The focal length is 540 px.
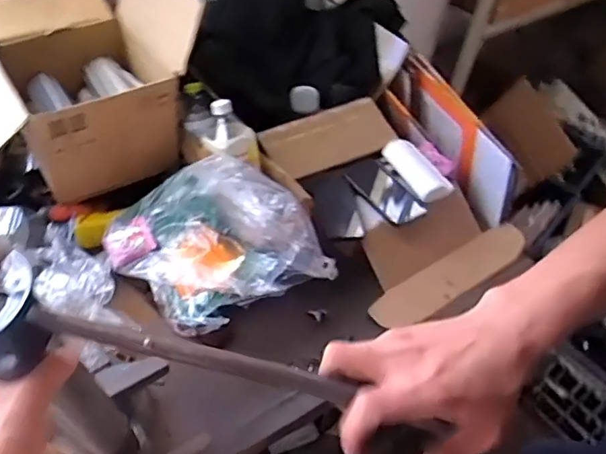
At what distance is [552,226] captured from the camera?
2.400m

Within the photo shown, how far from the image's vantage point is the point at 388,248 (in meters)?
1.025

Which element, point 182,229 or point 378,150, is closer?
point 182,229

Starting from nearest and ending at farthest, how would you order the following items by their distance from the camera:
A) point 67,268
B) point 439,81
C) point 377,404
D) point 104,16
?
point 377,404 < point 67,268 < point 104,16 < point 439,81

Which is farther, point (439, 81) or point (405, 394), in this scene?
point (439, 81)

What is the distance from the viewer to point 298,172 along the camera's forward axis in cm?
112.2

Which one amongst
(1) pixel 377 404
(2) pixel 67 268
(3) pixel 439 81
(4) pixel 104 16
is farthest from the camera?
(3) pixel 439 81

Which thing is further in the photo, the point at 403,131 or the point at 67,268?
the point at 403,131

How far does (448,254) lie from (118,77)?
0.747 meters

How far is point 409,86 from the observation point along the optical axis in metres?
1.244

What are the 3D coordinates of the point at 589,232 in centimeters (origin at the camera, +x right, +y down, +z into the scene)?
(22.6, 0.5, 47.2)

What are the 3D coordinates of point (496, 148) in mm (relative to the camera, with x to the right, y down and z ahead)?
(344, -141, 1050)

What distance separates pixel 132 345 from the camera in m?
0.365

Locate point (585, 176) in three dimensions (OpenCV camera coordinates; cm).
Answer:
(118.3, -21.1, 251.9)

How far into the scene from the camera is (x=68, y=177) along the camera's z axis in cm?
94.1

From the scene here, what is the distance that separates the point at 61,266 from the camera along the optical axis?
2.856 feet

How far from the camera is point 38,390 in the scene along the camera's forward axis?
1.193ft

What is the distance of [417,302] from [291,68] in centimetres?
53.8

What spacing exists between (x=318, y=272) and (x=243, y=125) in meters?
0.304

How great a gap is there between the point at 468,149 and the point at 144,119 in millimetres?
636

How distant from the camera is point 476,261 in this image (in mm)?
1072

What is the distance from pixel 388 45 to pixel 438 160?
0.315 metres

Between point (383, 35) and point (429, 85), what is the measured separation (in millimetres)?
153
